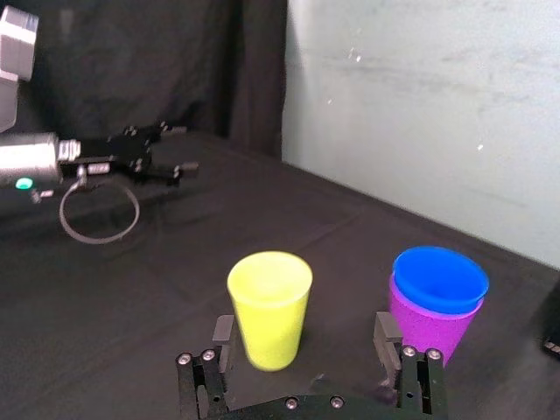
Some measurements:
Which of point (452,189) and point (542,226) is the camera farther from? point (452,189)
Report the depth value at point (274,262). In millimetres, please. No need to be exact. 290
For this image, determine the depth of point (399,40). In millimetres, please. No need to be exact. 718
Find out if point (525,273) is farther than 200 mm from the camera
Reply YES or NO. YES
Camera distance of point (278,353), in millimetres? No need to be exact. 272
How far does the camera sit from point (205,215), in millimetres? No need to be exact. 516
